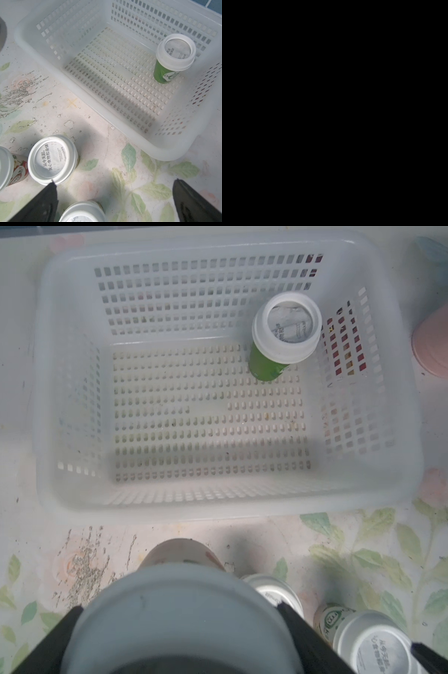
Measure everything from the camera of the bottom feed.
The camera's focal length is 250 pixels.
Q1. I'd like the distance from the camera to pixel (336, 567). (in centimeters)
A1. That's 33.6 cm.

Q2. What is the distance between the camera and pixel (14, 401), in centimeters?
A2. Maybe 30.1 cm.

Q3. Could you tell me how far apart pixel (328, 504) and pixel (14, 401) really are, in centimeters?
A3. Just about 39.5 cm.

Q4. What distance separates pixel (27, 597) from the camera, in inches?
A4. 10.1 in from the camera.

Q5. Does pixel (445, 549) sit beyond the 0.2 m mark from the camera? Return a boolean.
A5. true

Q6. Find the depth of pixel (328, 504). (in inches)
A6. Around 9.5 in.

